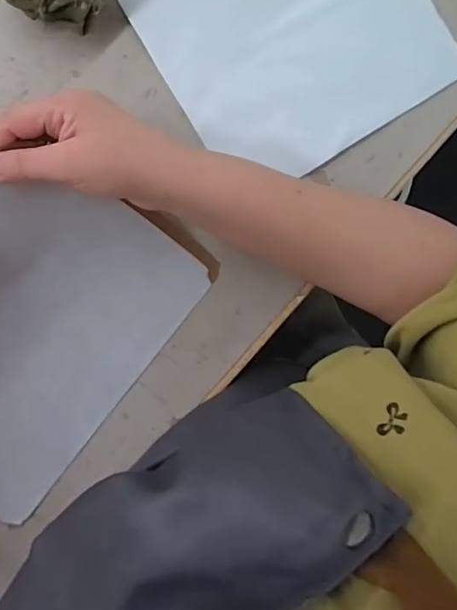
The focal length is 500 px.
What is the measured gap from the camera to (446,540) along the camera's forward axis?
22.1 centimetres

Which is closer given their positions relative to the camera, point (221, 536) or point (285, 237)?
point (221, 536)

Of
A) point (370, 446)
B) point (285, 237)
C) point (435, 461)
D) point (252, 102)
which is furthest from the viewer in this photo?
point (252, 102)

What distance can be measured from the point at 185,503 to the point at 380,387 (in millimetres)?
117

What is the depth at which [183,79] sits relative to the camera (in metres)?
0.36

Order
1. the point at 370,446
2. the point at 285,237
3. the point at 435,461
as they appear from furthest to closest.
the point at 285,237, the point at 370,446, the point at 435,461

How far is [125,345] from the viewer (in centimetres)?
38.3

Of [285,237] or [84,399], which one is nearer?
[285,237]

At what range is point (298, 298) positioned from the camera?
402mm

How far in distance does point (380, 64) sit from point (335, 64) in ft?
0.12

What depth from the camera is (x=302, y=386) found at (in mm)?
328

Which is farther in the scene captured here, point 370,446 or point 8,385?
point 8,385

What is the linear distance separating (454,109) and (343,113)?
0.10m

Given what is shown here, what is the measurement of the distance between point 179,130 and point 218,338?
16.4 centimetres

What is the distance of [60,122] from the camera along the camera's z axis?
0.28 meters

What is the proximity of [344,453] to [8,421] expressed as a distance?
244 mm

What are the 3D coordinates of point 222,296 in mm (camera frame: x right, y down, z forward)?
(-6, -10, 393)

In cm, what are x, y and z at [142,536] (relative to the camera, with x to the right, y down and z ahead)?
(-4.6, 11.4, 28.9)

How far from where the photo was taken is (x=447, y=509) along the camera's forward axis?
0.734 ft

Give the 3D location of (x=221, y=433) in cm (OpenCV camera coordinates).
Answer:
(-0.6, 6.9, 31.3)

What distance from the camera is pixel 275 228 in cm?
32.3

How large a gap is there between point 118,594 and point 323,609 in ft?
0.34

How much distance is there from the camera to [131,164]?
11.11 inches
